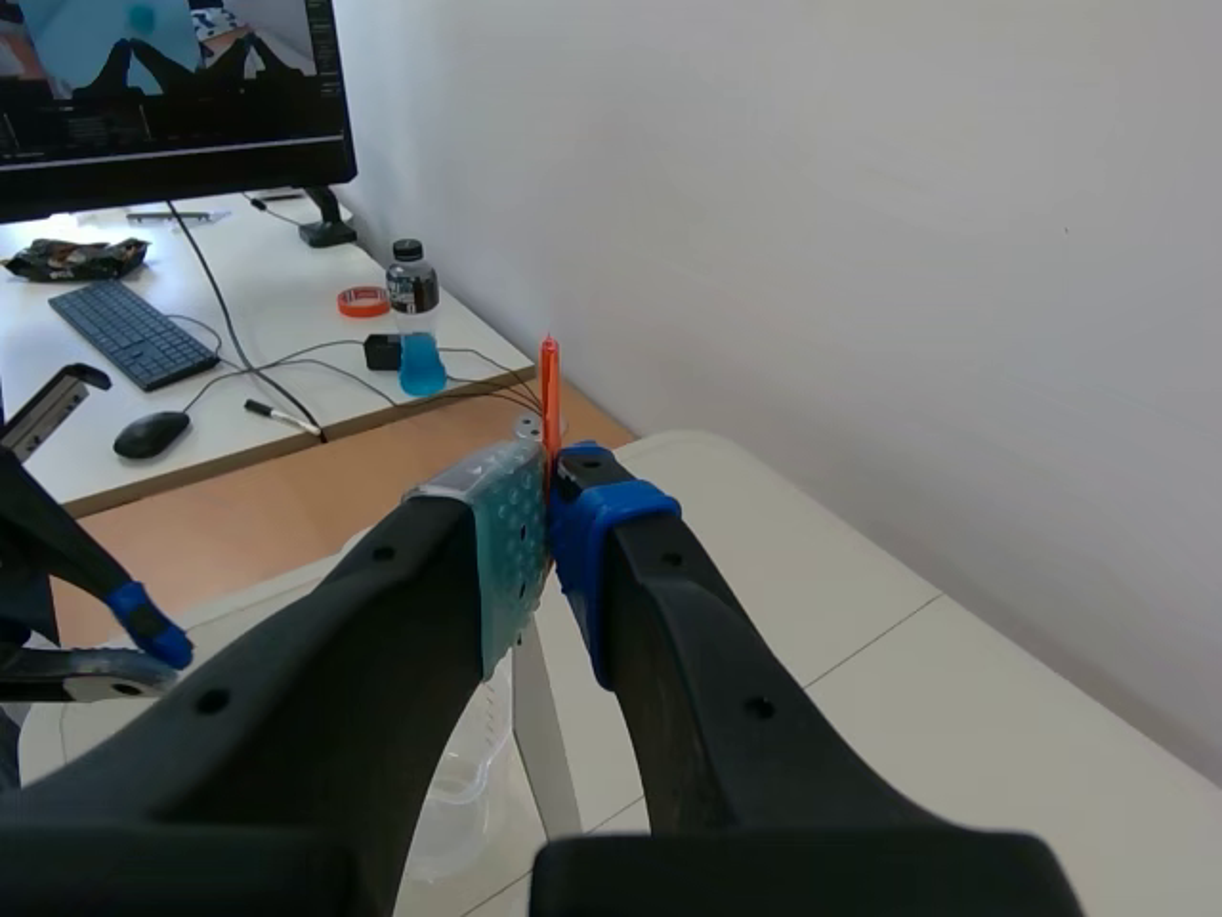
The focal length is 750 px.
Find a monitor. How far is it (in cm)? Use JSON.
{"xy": [134, 100], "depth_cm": 114.8}
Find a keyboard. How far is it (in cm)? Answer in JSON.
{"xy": [128, 333], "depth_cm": 119.5}
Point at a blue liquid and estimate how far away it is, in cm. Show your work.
Pixel: (422, 373)
Edges: (422, 333), (422, 394)
Size in pixels = 394 - 333 = 61 px
Actual size ~ 9.1 cm
Distance = focal length * actual size / size in pixels = 750 * 9.1 / 61 = 111.9 cm
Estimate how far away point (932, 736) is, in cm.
46.0
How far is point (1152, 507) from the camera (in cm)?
55.4
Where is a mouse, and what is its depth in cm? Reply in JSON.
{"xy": [146, 438], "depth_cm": 96.2}
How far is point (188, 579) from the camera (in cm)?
80.8
